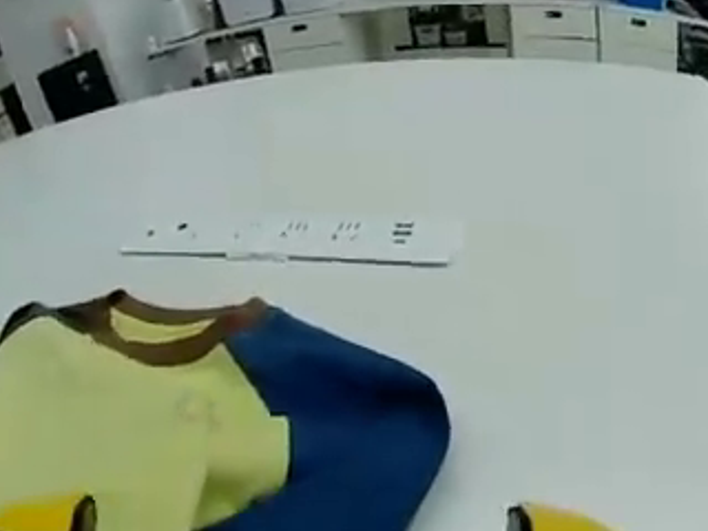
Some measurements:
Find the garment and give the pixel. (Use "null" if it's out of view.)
(204, 454)

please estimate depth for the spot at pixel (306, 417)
21.2 cm.

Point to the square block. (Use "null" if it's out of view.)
null

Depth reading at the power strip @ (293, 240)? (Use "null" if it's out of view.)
36.5 cm.

